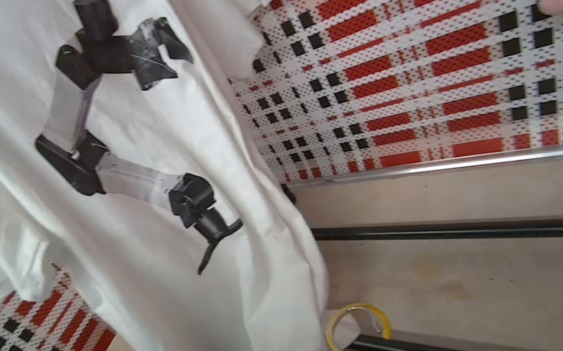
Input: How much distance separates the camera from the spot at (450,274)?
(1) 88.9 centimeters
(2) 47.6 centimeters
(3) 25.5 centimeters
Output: 2
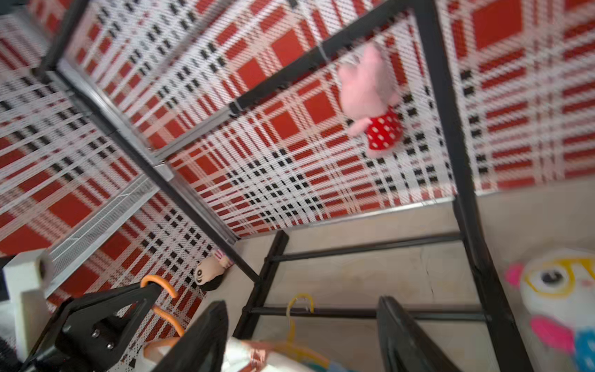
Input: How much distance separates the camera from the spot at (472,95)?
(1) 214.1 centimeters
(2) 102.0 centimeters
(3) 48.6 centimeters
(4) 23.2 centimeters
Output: 3
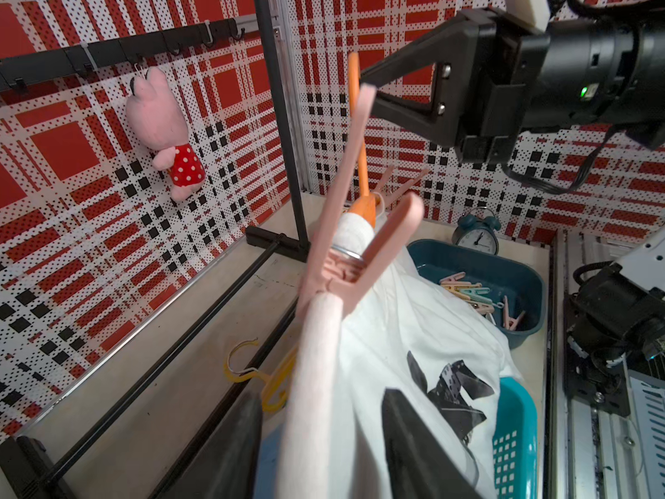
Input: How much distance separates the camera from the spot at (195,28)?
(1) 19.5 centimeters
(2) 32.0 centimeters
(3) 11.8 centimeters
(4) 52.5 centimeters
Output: 4
